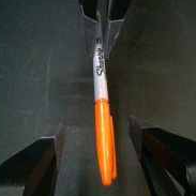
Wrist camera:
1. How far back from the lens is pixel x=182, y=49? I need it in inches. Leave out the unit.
10.3
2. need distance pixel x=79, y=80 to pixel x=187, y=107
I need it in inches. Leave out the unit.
5.9
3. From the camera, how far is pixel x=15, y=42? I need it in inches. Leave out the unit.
9.4
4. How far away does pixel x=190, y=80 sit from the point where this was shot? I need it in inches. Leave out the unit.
9.7
